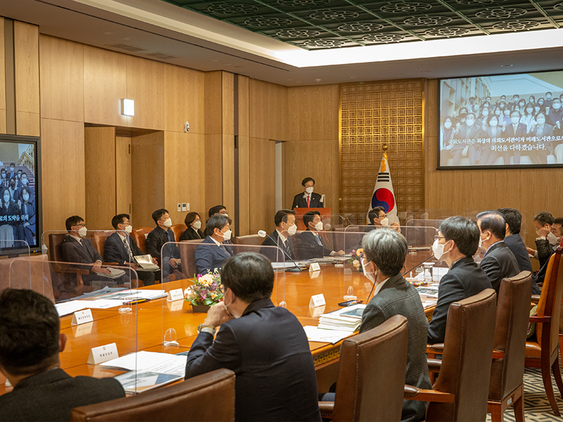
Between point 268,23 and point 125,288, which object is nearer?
point 125,288

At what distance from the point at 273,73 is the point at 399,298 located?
8.26 m

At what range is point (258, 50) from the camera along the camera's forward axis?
941 cm

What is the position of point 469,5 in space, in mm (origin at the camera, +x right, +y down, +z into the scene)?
(2258, -2464, 7196)

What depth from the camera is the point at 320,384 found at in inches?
150

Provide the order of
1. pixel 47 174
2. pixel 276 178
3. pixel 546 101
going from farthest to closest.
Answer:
pixel 276 178 → pixel 546 101 → pixel 47 174

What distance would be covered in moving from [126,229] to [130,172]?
2.46 metres

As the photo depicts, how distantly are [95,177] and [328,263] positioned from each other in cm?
495

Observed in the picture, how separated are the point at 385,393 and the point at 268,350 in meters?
0.42

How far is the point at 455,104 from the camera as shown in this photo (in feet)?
34.9

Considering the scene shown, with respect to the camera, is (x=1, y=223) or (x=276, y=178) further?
(x=276, y=178)

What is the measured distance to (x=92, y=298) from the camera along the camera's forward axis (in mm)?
2646

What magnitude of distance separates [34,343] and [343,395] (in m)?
0.95

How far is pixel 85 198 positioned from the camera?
867cm

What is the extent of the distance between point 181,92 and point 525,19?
5163mm

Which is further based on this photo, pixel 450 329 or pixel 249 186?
pixel 249 186

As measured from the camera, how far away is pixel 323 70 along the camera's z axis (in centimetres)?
1004

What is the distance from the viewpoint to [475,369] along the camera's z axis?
2612mm

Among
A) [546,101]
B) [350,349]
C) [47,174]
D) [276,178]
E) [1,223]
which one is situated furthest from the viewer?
[276,178]

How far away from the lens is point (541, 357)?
391 cm

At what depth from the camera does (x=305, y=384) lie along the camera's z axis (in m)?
2.10

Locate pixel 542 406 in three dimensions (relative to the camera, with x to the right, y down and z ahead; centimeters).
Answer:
(184, 138, 422)

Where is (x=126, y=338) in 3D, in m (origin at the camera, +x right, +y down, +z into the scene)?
(-0.65, 0.53, 2.50)
